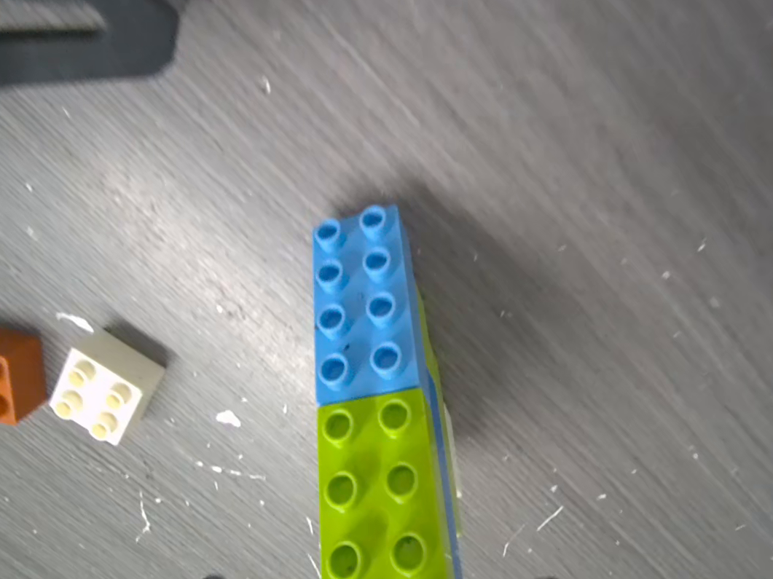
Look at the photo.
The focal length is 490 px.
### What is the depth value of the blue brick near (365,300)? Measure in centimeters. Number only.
14.8

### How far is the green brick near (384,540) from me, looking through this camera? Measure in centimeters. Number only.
11.7

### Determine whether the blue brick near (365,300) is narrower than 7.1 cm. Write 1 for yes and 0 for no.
1

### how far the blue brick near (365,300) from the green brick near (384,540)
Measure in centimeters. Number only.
6.3

